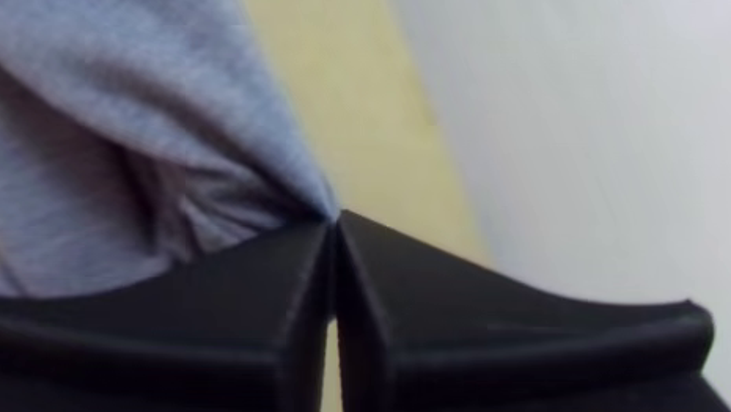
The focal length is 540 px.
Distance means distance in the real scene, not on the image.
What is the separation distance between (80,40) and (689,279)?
0.44 m

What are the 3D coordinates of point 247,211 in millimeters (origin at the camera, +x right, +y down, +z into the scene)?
(-24, 2, 111)

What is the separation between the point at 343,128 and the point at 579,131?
0.733ft

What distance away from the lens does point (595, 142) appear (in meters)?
0.41

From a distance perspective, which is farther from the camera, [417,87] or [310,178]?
[417,87]

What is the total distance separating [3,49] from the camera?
0.11 metres

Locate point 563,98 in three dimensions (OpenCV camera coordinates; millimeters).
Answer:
(162, -82, 413)

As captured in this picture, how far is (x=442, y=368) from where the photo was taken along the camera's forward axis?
0.04m

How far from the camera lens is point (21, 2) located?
11.1 cm

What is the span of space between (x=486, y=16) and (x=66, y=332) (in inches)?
17.67

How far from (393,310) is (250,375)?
1.8 cm

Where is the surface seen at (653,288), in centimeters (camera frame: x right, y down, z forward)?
(23.4, 7.9, 39.8)

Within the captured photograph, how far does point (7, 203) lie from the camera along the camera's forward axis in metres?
0.12

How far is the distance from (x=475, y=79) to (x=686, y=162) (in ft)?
0.64

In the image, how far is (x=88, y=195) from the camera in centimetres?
13.7

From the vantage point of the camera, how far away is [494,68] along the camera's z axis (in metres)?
0.44

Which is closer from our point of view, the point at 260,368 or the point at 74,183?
the point at 260,368

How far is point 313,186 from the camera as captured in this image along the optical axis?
0.11 m

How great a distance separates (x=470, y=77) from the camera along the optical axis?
1.481 ft

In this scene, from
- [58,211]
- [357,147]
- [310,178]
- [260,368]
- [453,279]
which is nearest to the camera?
[260,368]

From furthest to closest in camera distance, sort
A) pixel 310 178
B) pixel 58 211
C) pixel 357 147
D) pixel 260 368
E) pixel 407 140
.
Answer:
pixel 407 140 > pixel 357 147 > pixel 58 211 > pixel 310 178 > pixel 260 368

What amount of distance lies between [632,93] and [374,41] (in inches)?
8.26
